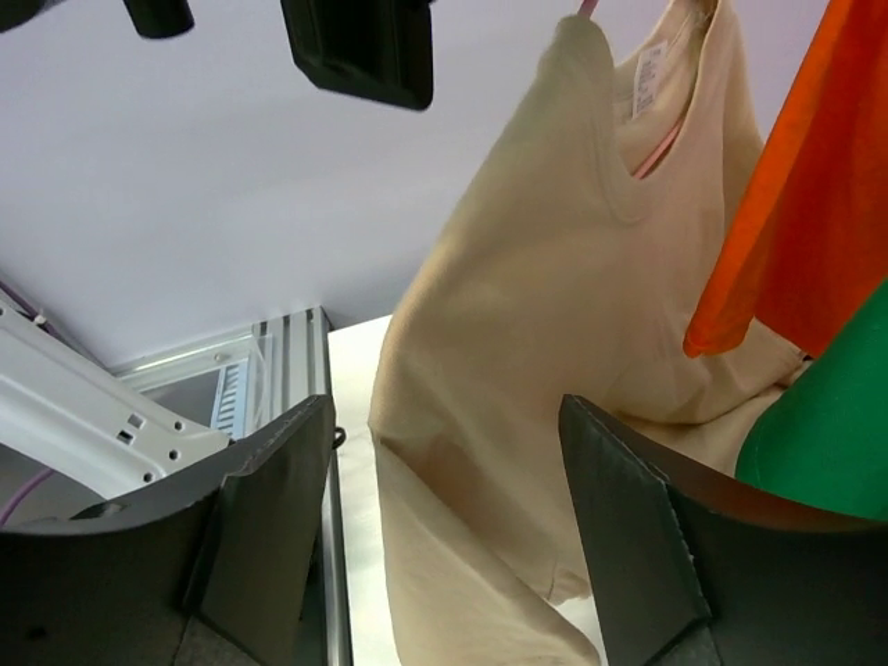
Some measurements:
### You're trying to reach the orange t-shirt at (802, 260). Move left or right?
right

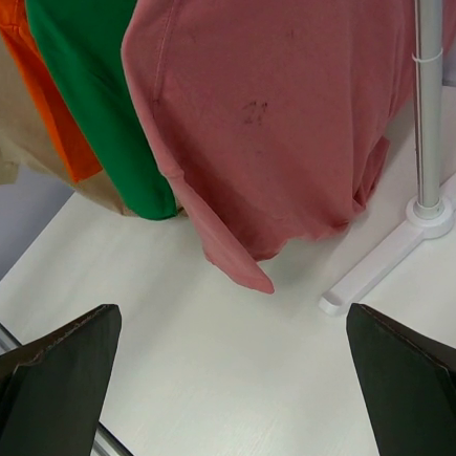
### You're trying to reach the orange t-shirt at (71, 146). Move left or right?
left

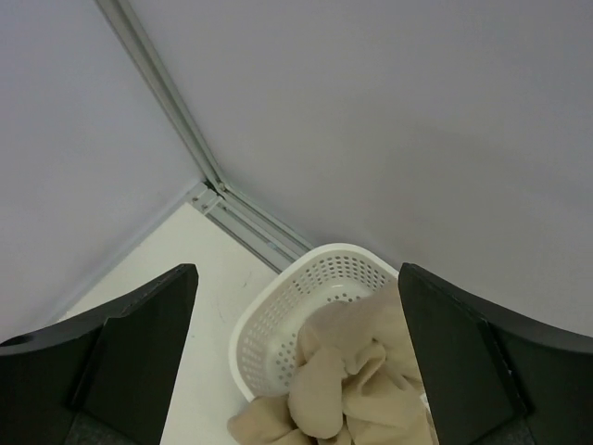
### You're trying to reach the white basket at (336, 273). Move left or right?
right

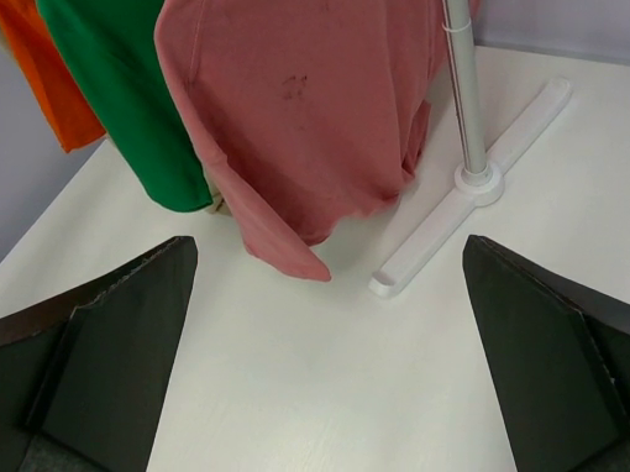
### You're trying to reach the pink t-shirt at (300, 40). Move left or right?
left

